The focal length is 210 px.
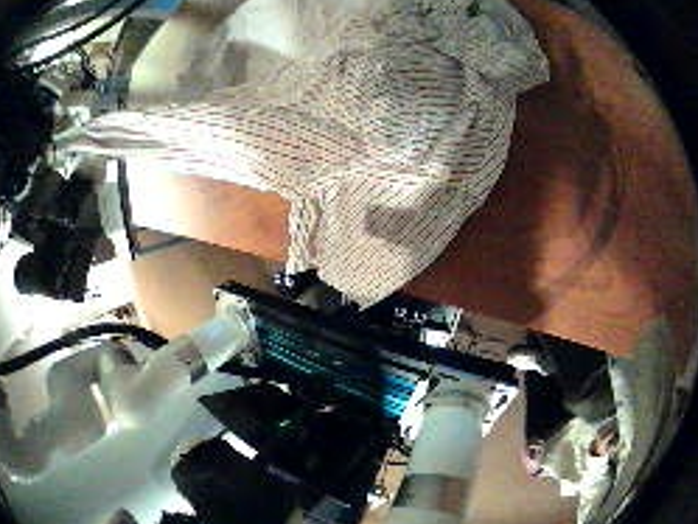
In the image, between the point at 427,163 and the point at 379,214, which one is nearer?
the point at 427,163

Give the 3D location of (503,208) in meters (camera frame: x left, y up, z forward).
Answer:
(-0.120, 0.042, 0.144)

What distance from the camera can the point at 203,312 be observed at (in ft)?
6.668

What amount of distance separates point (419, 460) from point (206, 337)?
40.7cm

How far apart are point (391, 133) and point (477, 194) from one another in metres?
0.076

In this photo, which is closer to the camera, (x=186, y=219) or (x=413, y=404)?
(x=413, y=404)

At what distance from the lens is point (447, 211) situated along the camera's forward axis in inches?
6.00

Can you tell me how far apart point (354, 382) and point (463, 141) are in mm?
369

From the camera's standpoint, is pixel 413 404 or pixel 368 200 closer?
pixel 368 200

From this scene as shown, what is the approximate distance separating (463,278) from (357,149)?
0.441ft

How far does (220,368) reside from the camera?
393mm

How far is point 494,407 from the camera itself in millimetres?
230

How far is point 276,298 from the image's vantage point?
1.355ft

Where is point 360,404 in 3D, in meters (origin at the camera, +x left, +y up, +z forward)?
(-0.028, -0.270, 0.352)

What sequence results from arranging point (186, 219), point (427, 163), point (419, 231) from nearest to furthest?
1. point (427, 163)
2. point (419, 231)
3. point (186, 219)

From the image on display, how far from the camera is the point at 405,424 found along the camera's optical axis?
30.6 centimetres

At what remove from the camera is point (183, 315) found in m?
2.386

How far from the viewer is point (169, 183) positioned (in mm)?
325

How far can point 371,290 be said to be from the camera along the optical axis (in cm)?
20.9

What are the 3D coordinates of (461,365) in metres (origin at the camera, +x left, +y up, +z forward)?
(-0.159, -0.139, 0.258)

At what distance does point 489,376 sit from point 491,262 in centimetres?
18.6

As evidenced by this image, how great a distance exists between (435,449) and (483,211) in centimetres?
26.2

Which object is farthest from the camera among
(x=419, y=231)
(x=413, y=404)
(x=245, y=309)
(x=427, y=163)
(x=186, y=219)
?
(x=245, y=309)
